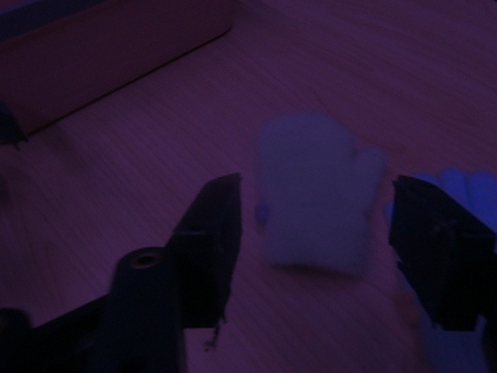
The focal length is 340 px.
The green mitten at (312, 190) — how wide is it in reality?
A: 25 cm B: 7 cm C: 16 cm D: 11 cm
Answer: B
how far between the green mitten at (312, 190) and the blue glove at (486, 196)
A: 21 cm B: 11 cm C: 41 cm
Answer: B
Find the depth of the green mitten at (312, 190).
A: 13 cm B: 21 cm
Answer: B
